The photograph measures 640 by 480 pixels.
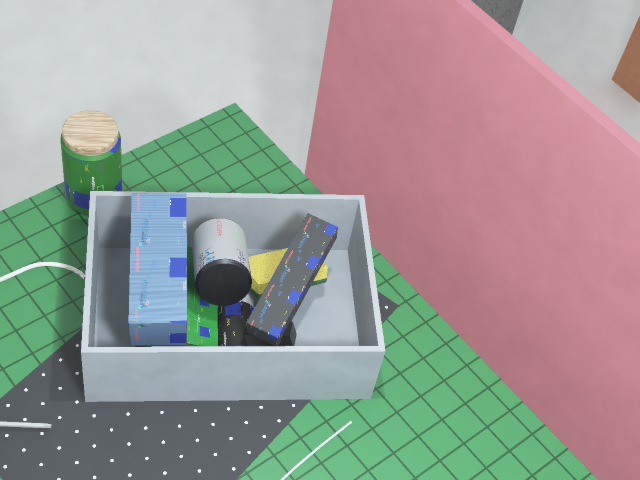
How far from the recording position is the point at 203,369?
1439mm

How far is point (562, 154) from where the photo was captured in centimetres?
157.0

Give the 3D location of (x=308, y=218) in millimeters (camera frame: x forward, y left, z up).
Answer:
(1514, 15, 29)

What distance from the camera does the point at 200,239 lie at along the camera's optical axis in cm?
150.6

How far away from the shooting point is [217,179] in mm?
1742

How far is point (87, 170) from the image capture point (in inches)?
62.44

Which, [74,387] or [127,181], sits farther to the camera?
[127,181]

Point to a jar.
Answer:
[90, 157]

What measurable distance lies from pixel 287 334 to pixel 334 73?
63.0cm

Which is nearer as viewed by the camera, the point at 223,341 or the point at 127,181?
the point at 223,341

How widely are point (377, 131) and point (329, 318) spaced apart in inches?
17.24

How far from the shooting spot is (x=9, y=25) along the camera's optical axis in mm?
3245

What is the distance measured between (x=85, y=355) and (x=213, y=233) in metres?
0.24

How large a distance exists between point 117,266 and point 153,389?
8.92 inches

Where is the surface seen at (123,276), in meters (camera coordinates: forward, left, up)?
(1.605, 0.279, -0.052)

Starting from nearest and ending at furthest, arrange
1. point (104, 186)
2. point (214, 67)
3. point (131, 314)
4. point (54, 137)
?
point (131, 314) < point (104, 186) < point (54, 137) < point (214, 67)

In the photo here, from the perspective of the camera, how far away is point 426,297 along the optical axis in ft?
6.65

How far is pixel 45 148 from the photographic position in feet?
9.76
